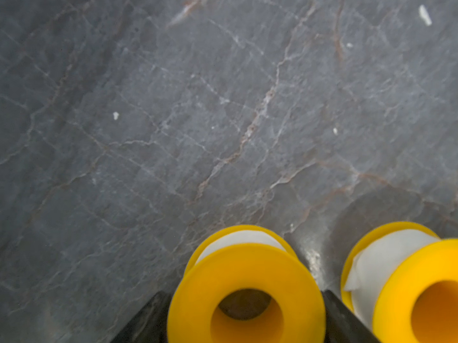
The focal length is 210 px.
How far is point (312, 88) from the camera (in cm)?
9.7
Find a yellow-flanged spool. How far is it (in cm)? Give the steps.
Pixel: (294, 318)
Endpoints: (173, 296), (322, 296)
Apparent size = 322 − 173 = 149 px
True size ≈ 5.1 cm
Depth = focal length × true size ÷ apparent size = 210 × 5.1 ÷ 149 = 7.2 cm
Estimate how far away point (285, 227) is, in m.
0.101
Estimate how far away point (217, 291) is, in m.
0.071
